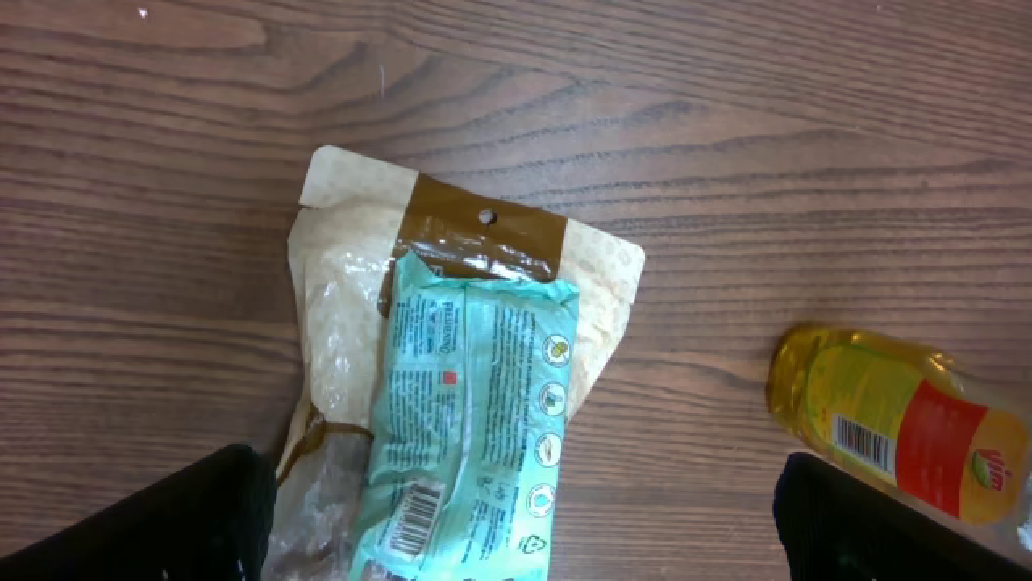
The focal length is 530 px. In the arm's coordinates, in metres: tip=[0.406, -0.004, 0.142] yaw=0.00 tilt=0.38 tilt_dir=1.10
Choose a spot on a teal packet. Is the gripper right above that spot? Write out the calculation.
Teal packet: at (453, 523)
Where the gripper would land: (465, 346)
Gap right in the image ≈ -0.006 m
Gap up in the image ≈ -0.066 m
Image right, in the arm's axes = (cos(yaw), sin(yaw)) = (cos(0.00), sin(0.00)) = (1.000, 0.000)
Image up, in the arm's axes = (-sin(yaw), cos(yaw)) = (0.000, 1.000)
Move = gap right × image right + gap up × image up = -0.006 × (1.000, 0.000) + (-0.066) × (0.000, 1.000) = (-0.006, -0.066) m
Target = tip + move = (0.406, -0.004) + (-0.006, -0.066) = (0.400, -0.070) m
Length of the move = √((-0.006)² + (-0.066)²) = 0.066 m
Lined up (within 0.02 m)? 0.066 ≥ 0.02, so no
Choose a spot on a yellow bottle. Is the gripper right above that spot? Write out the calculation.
Yellow bottle: at (868, 394)
Where the gripper would land: (465, 346)
Gap right in the image ≈ 0.172 m
Gap up in the image ≈ -0.025 m
Image right, in the arm's axes = (cos(yaw), sin(yaw)) = (cos(0.00), sin(0.00)) = (1.000, 0.000)
Image up, in the arm's axes = (-sin(yaw), cos(yaw)) = (0.000, 1.000)
Move = gap right × image right + gap up × image up = 0.172 × (1.000, 0.000) + (-0.025) × (0.000, 1.000) = (0.172, -0.025) m
Target = tip + move = (0.406, -0.004) + (0.172, -0.025) = (0.578, -0.029) m
Length of the move = √(0.172² + (-0.025)²) = 0.174 m
Lined up (within 0.02 m)? 0.174 ≥ 0.02, so no
